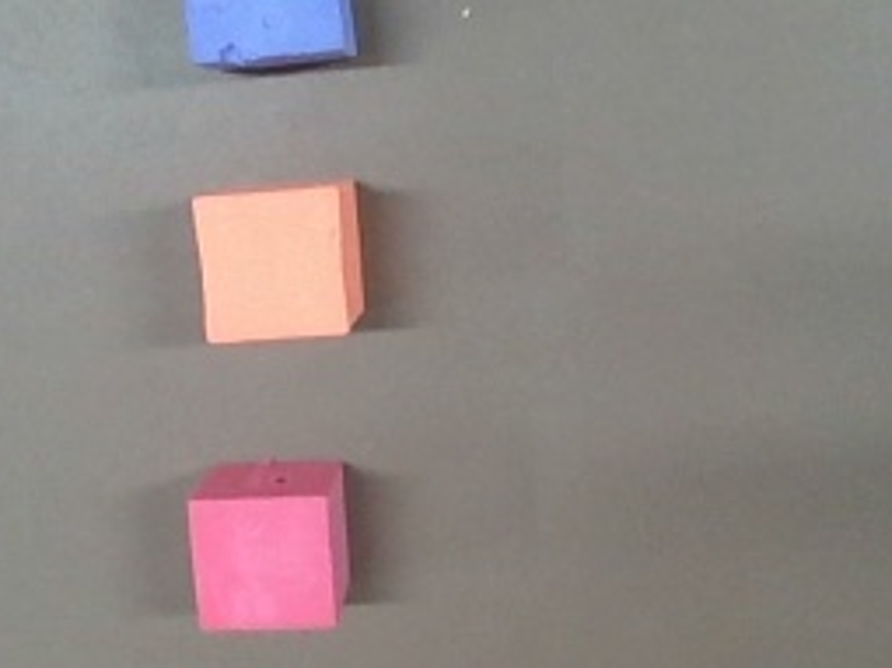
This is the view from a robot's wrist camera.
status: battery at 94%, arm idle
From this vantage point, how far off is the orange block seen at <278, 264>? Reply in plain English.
Depth: 0.551 m.
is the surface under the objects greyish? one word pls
Yes
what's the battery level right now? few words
94%
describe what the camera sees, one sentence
Three coloured blocks, blue, orange and pink, sit in a column on a plain grey surface, with the blue one cut off at the top edge.
